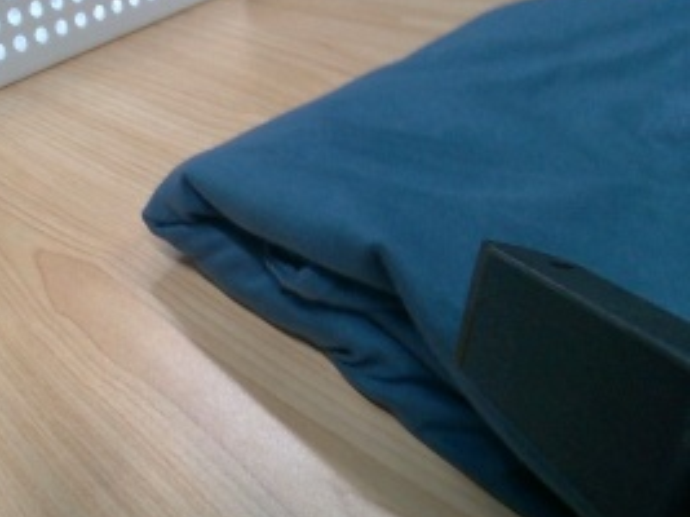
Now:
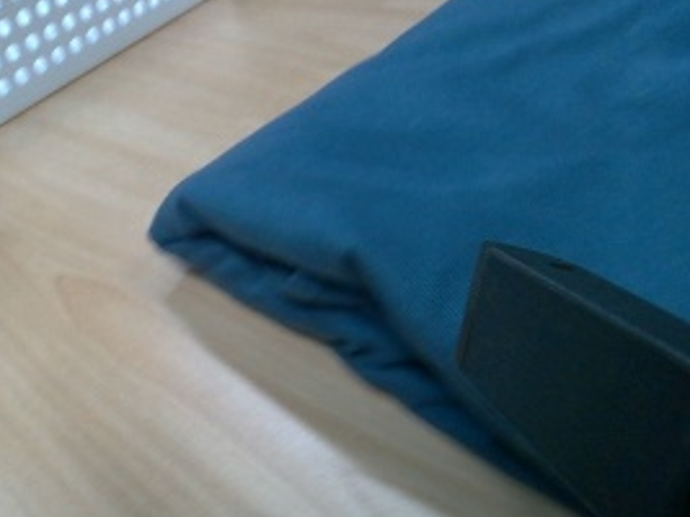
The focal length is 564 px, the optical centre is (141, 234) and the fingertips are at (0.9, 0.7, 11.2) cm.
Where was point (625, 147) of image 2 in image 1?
[663, 177]
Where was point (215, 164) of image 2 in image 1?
[226, 145]
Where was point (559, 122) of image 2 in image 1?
[593, 145]
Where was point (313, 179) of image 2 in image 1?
[333, 171]
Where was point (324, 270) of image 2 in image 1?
[340, 266]
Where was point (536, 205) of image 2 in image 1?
[570, 224]
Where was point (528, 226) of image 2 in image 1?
[562, 244]
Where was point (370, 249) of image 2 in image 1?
[395, 248]
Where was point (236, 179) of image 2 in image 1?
[248, 162]
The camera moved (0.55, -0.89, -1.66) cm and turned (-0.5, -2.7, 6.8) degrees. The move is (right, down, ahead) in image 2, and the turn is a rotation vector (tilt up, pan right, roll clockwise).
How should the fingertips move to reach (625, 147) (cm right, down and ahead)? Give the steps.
In image 1: (663, 177)
Lens distortion: small
Without the rotation = (663, 177) rotated by (0.5, 2.7, -6.8) degrees = (704, 103)
Shift in x = 704 - 625 = 79 px
Pixels from centre = 704 - 141 = 563 px
Depth = (focal length · move right - pixels from centre · move ahead) / shift = (564 · 0.55 - 563 · (-1.66)) / 79 = (310.2 - (-934.58)) / 79 = 1244.78 / 79 = 15.8 cm
Right of the camera ≈ 13.7 cm
Down from the camera ≈ -2.5 cm
From the fingertips = (right, down, depth) - fingertips = (13.7, -2.5, 15.8) - (0.9, 0.7, 11.2) = (12.8, -3.2, 4.6) cm
Between the fingers? no
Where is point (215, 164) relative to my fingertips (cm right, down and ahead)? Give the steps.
In image 1: (226, 145)
Lens distortion: small
Without the rotation = (226, 145) rotated by (0.5, 2.7, -6.8) degrees = (242, 128)
Shift in y = 128 - 164 = -36 px
Pixels from centre = 128 - 234 = -106 px
Depth = (focal length · move down - pixels from centre · move ahead) / shift = (564 · (-0.89) - (-106) · (-1.66)) / (-36) = (-501.96 - 175.96) / (-36) = -677.92 / (-36) = 18.8 cm
Right of the camera = (x - centre x) · depth / focal length = (215 - 141) · 18.8 / 564 = 2.5 cm
Down from the camera = (y - centre y) · depth / focal length = (164 - 234) · 18.8 / 564 = -2.3 cm
From the fingertips = (right, down, depth) - fingertips = (2.5, -2.3, 18.8) - (0.9, 0.7, 11.2) = (1.6, -3.0, 7.6) cm
Between the fingers? no
